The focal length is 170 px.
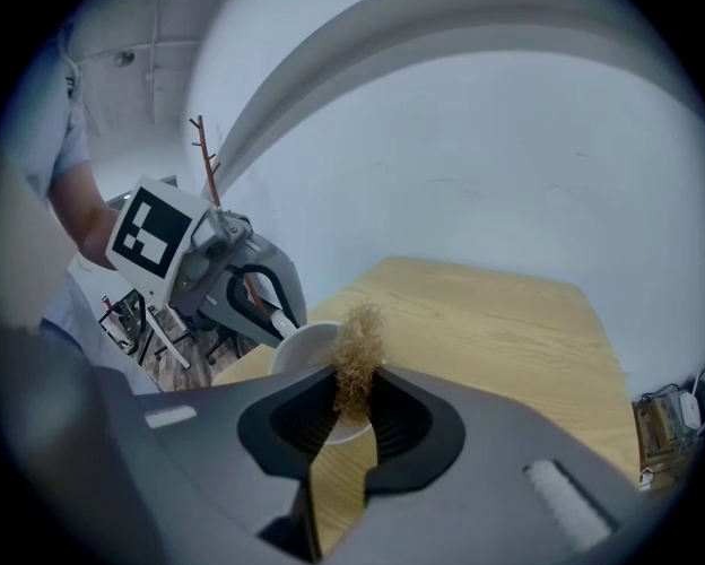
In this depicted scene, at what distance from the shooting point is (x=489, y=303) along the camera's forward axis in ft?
0.954

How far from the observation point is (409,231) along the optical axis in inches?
20.02

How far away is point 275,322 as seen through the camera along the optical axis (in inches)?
6.37

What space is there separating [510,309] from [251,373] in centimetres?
49.7

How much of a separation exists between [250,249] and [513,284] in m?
0.522

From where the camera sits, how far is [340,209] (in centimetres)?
63.0

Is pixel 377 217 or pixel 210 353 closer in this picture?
pixel 377 217

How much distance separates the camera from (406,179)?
0.434 metres

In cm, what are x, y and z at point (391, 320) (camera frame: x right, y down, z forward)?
(7.4, 7.2, 31.4)

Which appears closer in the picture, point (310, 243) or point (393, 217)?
point (393, 217)

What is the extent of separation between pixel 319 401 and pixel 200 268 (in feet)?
0.464

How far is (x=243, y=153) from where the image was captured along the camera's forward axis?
83.0 centimetres

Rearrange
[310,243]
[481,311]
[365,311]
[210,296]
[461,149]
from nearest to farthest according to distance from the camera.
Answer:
[365,311] < [210,296] < [481,311] < [461,149] < [310,243]

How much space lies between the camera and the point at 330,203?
25.35 inches

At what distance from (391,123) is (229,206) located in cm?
160.1

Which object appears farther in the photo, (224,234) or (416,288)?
(416,288)

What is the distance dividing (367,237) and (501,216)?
429mm

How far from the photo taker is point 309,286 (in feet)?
3.486

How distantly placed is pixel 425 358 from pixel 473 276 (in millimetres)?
292

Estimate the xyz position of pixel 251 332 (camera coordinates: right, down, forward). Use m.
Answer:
(-0.100, 0.050, 0.151)

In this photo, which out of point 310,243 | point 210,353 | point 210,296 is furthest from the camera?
point 210,353

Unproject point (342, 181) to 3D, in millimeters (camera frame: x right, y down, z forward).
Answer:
(-36, -365, 560)

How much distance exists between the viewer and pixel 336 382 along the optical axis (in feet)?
0.296
